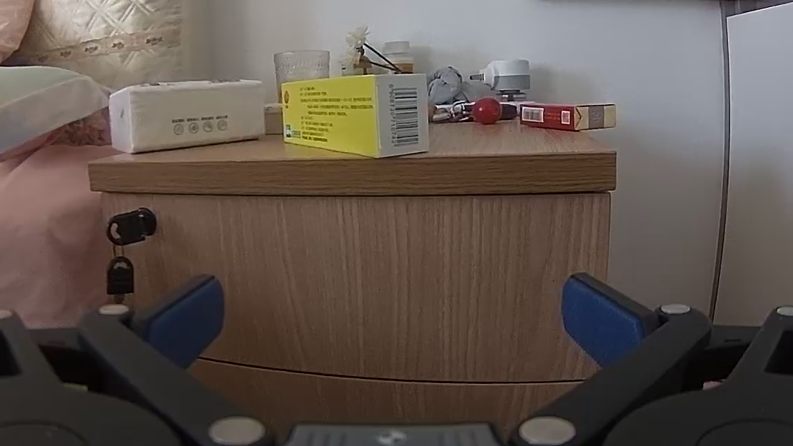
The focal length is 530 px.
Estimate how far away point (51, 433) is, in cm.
4.9
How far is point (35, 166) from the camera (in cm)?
46.1
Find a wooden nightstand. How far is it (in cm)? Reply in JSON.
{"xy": [357, 253], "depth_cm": 35.4}
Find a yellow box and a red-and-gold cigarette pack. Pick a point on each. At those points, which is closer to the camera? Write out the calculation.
Yellow box: at (355, 115), depth ≈ 34.4 cm
Red-and-gold cigarette pack: at (567, 115), depth ≈ 44.0 cm
Comparison: 34.4 < 44.0
Closer: yellow box
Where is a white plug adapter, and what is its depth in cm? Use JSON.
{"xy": [504, 76], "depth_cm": 69.2}
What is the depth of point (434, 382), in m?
0.358
